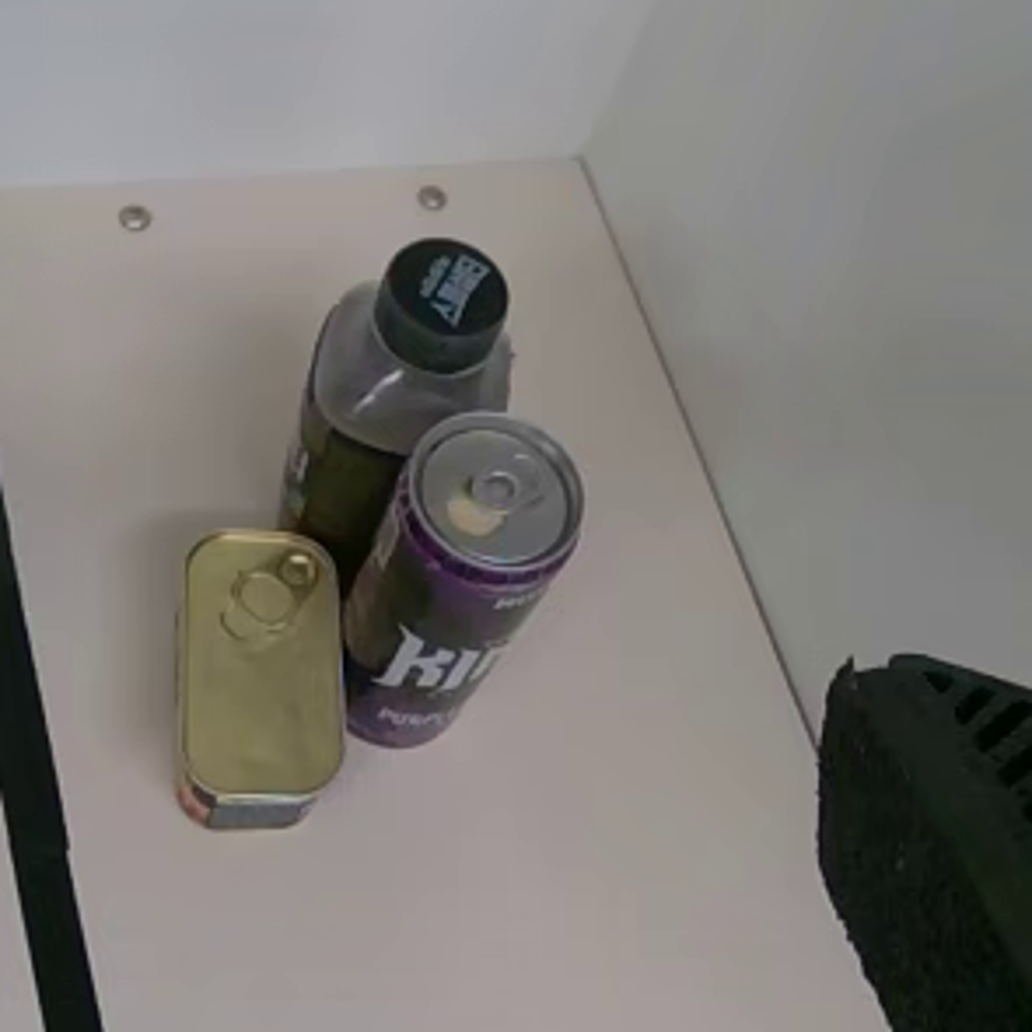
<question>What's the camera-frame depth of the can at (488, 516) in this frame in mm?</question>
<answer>408mm</answer>
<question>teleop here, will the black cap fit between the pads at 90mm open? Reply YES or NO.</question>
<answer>YES</answer>
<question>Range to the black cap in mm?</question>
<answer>417mm</answer>
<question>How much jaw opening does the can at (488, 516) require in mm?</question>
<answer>50mm</answer>
